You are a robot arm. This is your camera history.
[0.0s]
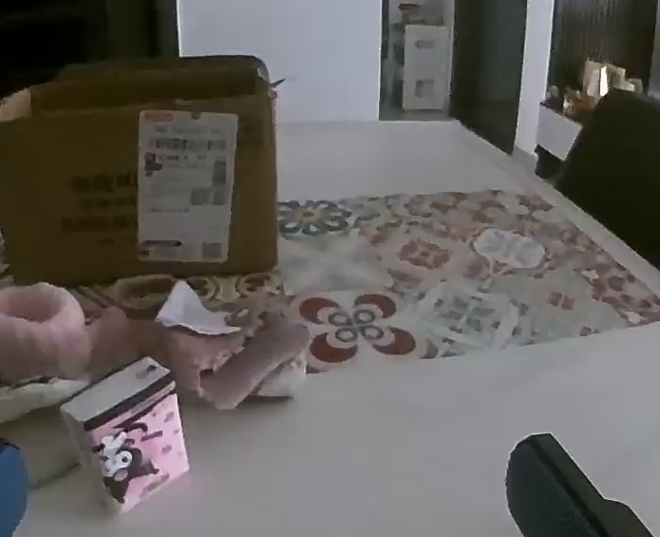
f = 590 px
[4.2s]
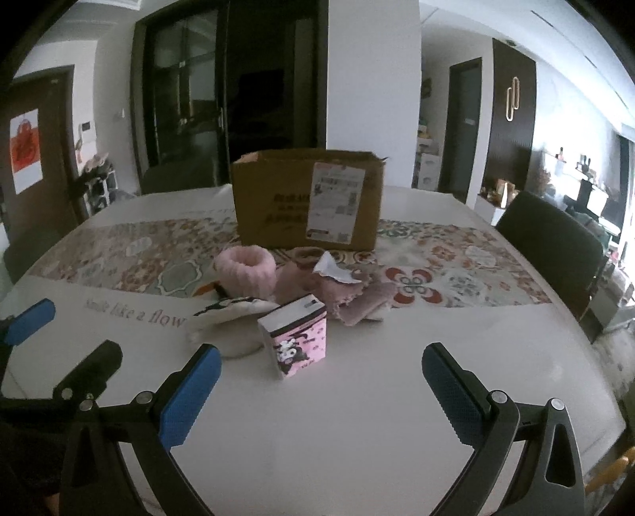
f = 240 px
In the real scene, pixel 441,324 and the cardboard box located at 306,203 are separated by 258 mm, point to point.
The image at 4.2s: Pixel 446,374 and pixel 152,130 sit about 2282 mm from each other.
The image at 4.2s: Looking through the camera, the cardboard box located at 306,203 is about 364 mm away.
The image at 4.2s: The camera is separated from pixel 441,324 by 276 mm.
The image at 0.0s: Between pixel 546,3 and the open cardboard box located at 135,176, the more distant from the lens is pixel 546,3.
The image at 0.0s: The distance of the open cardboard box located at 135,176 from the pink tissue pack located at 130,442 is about 239 mm.
